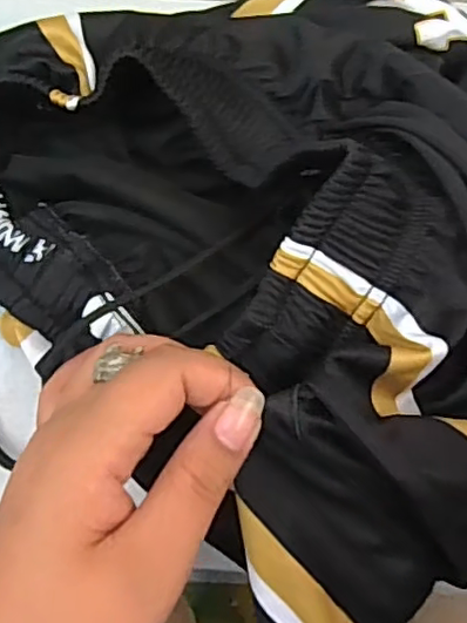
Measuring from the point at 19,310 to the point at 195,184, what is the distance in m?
0.10

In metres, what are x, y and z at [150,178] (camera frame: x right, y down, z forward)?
(-0.040, -0.066, 0.331)

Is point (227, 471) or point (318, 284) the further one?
point (318, 284)

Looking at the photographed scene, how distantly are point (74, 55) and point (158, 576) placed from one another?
0.27 m

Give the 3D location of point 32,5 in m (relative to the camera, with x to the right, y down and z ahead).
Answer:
(-0.129, -0.198, 0.425)

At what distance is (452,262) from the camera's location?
0.26 metres

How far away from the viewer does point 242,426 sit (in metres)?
0.23

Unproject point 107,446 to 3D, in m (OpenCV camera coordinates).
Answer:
(-0.037, 0.039, 0.209)

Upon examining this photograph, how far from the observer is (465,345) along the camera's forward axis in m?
0.26

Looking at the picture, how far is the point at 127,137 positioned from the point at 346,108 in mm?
115

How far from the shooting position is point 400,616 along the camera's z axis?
0.28 m

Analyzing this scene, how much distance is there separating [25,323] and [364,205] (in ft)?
0.54

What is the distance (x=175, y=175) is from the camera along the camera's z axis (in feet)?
1.10

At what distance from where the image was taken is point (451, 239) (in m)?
0.27

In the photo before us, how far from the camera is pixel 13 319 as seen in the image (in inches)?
12.80

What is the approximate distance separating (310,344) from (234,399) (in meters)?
0.06

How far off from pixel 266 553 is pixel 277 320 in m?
0.08

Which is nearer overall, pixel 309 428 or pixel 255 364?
pixel 309 428

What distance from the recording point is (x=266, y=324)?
0.871 feet

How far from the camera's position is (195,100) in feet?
1.04
